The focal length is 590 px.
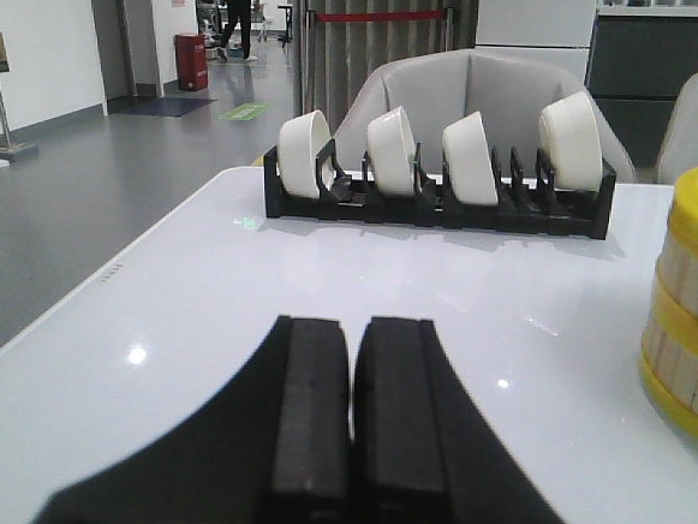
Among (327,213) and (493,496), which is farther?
(327,213)

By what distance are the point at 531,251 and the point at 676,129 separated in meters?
0.50

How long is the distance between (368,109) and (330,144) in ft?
0.75

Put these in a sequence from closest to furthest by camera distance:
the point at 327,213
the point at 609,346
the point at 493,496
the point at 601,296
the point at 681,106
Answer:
the point at 493,496
the point at 609,346
the point at 601,296
the point at 327,213
the point at 681,106

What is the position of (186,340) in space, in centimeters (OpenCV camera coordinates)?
(-13.1, 6.3, 48.1)

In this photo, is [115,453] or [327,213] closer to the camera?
[115,453]

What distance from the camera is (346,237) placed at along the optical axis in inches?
26.64

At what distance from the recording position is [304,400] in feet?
0.29

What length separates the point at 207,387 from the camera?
0.43 meters

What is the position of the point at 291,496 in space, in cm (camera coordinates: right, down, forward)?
(-0.7, 2.8, 7.2)

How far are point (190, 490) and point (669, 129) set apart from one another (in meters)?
1.08

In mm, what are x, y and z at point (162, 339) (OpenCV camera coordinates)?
(-150, 62, 483)

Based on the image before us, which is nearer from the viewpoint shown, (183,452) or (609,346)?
(183,452)

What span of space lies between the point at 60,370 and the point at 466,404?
426 millimetres

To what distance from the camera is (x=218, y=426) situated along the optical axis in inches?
3.16

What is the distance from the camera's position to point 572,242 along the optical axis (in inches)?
26.24

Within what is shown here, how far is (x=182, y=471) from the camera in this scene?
7.0cm

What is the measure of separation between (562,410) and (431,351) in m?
0.34

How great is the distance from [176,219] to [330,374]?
663 millimetres

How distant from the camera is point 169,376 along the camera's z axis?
0.44 meters

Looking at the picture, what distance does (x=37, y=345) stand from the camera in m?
0.47

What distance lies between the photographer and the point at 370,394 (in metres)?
0.09

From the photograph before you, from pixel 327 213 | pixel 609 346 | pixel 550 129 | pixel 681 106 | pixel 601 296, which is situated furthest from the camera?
pixel 681 106
